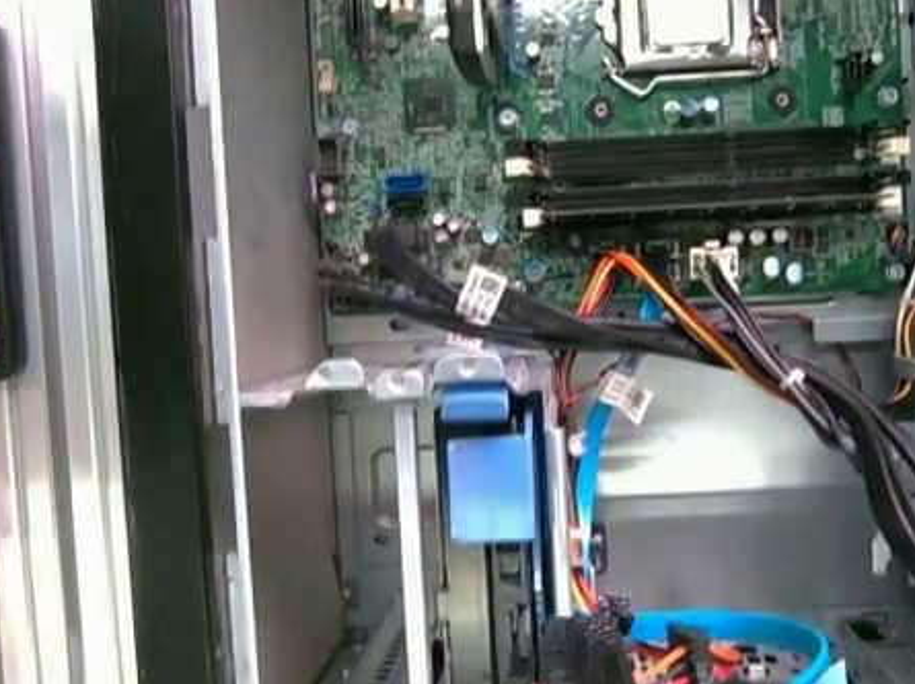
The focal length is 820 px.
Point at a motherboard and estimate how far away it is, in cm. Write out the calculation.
Location: (595, 42)
Opposite edges: (315, 67), (901, 67)
Size in the image = 901 - 315 = 586 px
Real size ≈ 24.3 cm
Depth = focal length × real size / size in the image = 820 × 24.3 / 586 = 34.0 cm
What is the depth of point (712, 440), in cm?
35.8
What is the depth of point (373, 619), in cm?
36.3
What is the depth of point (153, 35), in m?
0.19
